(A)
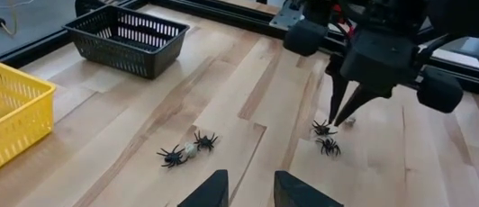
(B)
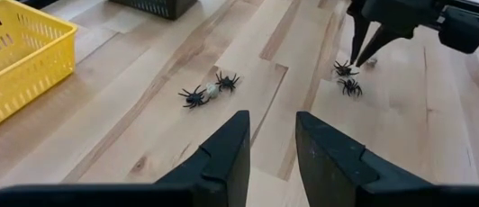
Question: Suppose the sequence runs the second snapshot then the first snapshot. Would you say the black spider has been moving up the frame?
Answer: no

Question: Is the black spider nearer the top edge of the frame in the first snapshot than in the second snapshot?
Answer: no

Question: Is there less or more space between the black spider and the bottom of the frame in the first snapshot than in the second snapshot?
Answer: less

